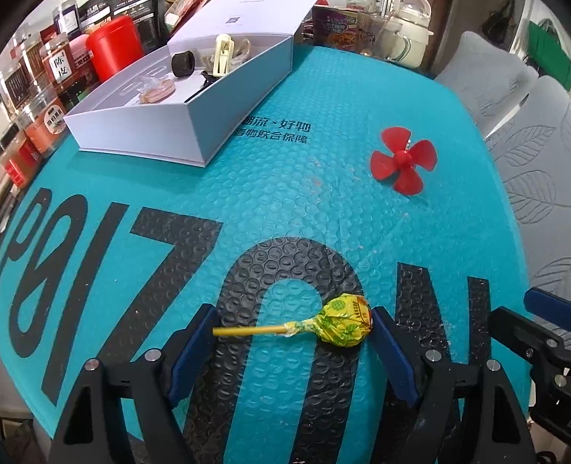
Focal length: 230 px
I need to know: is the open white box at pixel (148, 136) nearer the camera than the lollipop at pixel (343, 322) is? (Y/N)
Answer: N
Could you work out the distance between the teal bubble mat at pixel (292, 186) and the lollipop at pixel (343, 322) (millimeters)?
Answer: 101 mm
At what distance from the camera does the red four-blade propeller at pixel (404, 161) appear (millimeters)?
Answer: 152 mm
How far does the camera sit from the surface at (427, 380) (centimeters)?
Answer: 5.6 cm
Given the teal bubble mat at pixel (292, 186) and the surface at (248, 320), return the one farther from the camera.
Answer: the teal bubble mat at pixel (292, 186)
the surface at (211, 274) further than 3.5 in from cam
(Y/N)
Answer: Y
